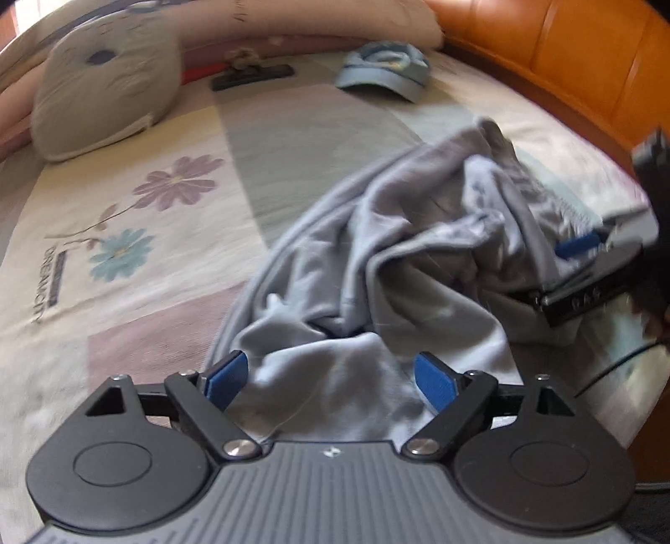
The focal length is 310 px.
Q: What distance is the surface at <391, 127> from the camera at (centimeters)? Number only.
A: 38
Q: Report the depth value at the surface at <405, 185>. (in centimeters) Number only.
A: 24
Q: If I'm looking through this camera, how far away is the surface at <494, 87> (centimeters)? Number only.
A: 57
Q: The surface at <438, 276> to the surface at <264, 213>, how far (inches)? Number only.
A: 7
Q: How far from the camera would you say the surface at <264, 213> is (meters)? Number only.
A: 0.27
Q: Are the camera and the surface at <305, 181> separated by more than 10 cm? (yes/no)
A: yes
